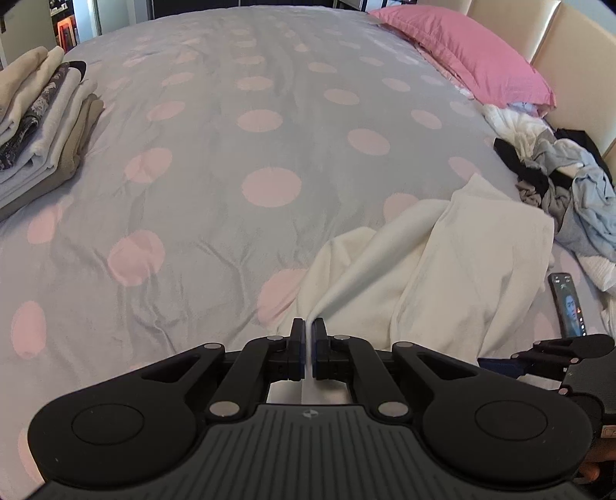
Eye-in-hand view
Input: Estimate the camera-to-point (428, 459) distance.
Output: ~43 mm
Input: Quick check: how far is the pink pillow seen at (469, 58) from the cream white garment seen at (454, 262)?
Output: ~822 mm
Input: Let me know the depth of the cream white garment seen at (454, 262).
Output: ~247 mm
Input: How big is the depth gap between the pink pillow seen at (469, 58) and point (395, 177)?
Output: ~248 mm
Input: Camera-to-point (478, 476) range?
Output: ~36 mm
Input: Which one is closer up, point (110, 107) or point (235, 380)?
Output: Point (235, 380)
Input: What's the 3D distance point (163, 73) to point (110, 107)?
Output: ~161 mm
